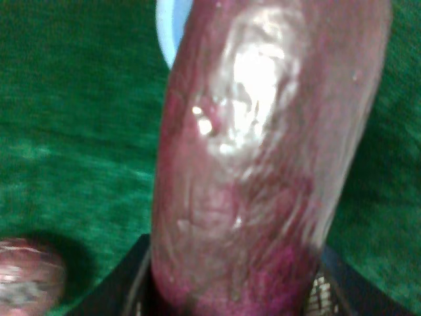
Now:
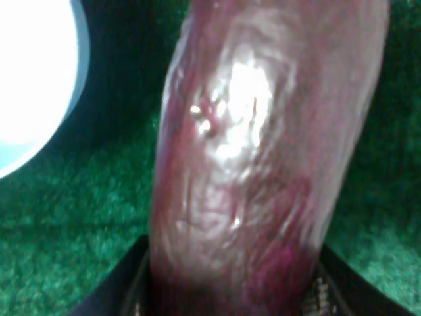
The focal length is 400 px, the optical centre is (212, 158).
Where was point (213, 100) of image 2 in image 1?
moved
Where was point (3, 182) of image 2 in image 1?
hidden
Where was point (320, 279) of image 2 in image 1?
on the gripper
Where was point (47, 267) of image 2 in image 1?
hidden
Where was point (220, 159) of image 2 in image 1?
moved
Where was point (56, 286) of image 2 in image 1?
hidden
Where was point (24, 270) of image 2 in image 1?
hidden
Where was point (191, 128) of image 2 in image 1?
moved
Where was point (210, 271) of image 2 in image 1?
moved
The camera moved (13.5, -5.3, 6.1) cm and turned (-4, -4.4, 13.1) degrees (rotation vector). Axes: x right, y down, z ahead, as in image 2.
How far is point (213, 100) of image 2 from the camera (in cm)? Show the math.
Same point in image 1: it moved, so can't triangulate
Depth by eye: about 7.0 cm
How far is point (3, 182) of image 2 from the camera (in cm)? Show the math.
Same point in image 1: hidden, so can't triangulate
Depth by eye: about 22.4 cm
